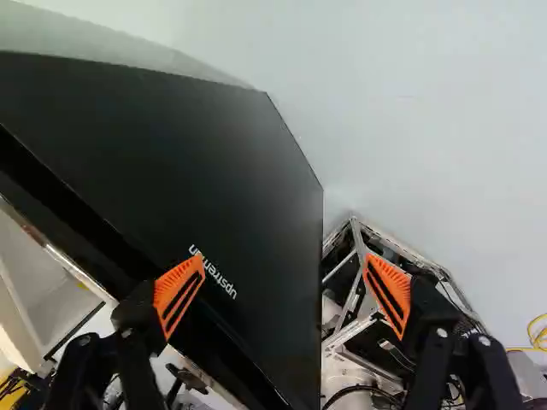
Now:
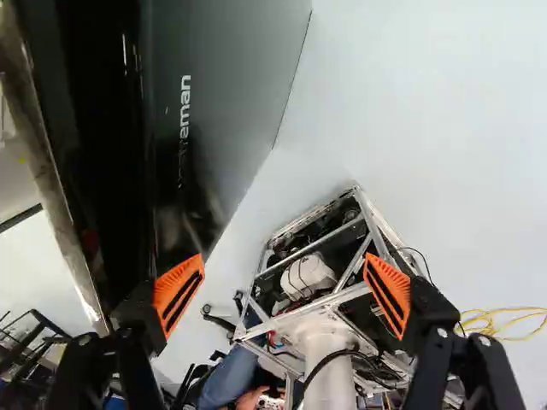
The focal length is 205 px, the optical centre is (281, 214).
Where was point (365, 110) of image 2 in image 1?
[338, 151]
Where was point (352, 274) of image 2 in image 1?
[348, 313]
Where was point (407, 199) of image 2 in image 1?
[413, 214]
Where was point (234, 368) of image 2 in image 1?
out of view
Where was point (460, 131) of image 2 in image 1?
[438, 140]
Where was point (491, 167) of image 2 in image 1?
[490, 162]
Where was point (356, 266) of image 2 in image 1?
[351, 303]
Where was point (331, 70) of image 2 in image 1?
[297, 130]
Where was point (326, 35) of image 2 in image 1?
[284, 107]
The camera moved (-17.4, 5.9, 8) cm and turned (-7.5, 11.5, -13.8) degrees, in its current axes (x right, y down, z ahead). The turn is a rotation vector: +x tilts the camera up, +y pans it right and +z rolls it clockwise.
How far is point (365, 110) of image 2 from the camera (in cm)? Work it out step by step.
In image 1: (338, 151)
Lens distortion: small
Corrected for the turn = (338, 151) rotated by (7.5, -11.5, 13.8) degrees = (314, 135)
Parallax in x = 314 - 365 = -51 px
Pixels from centre = 314 - 281 = 33 px
Depth = (focal length · move right - pixels from centre · move ahead) / parallax = (205 · (-17.4) - 33 · 8) / (-51) = (-3567 - 264) / (-51) = -3831 / (-51) = 75.1 cm
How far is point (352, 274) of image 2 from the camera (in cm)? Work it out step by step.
In image 1: (348, 313)
Lens distortion: small
Corrected for the turn = (348, 313) rotated by (7.5, -11.5, 13.8) degrees = (283, 286)
Parallax in x = 283 - 352 = -69 px
Pixels from centre = 283 - 281 = 2 px
Depth = (focal length · move right - pixels from centre · move ahead) / parallax = (205 · (-17.4) - 2 · 8) / (-69) = (-3567 - 16) / (-69) = -3583 / (-69) = 51.9 cm
